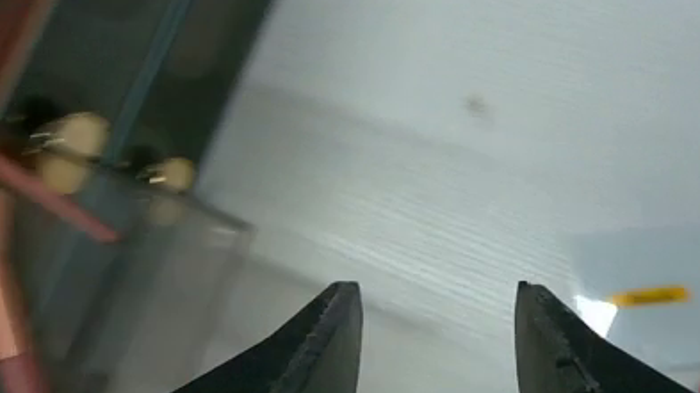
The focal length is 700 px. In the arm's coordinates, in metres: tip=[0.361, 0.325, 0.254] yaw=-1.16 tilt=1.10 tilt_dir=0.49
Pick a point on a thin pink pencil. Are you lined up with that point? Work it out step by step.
Thin pink pencil: at (4, 168)
Where the gripper would land if it went straight down: (514, 344)
Offset right in the image ≈ -0.191 m
Offset up in the image ≈ 0.063 m
Image right, in the arm's axes = (cos(yaw), sin(yaw)) = (cos(-1.16), sin(-1.16)) = (0.399, -0.917)
Image up, in the arm's axes = (-sin(yaw), cos(yaw)) = (0.917, 0.399)
Move = offset right × image right + offset up × image up = -0.191 × (0.399, -0.917) + 0.063 × (0.917, 0.399) = (-0.018, 0.200) m
Goal = tip + move = (0.361, 0.325) + (-0.018, 0.200) = (0.343, 0.525) m
Length of the move = √((-0.018)² + 0.200²) = 0.201 m
Lined up (within 0.02 m)? 0.201 ≥ 0.02, so no
